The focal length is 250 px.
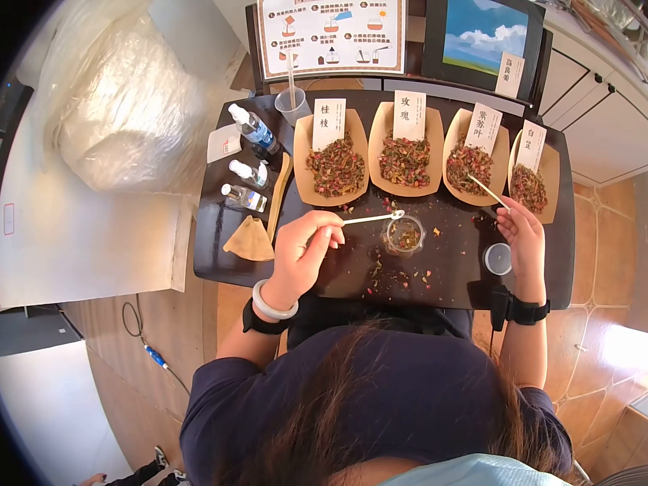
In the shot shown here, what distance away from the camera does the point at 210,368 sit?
10.91 inches

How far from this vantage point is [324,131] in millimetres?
409

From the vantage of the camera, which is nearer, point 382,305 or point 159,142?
point 382,305

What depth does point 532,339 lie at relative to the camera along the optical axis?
0.237 metres

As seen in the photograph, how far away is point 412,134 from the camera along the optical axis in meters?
0.383

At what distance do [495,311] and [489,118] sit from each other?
0.339m

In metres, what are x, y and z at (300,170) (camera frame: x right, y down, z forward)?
(-0.041, -0.122, 0.409)

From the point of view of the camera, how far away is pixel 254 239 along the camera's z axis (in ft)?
1.413

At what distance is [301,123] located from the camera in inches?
15.76

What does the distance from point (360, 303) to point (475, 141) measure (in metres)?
0.356

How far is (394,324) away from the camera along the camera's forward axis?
388 mm

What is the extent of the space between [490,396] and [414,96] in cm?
44.9

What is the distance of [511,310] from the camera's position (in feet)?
0.935

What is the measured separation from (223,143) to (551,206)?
0.659m

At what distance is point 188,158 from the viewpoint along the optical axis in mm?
579

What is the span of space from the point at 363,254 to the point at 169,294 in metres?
1.285

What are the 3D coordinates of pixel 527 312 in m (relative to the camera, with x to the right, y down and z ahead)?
(0.286, 0.099, 0.256)

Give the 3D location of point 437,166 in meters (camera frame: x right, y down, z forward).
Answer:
(0.181, -0.127, 0.360)

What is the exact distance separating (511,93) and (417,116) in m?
0.246
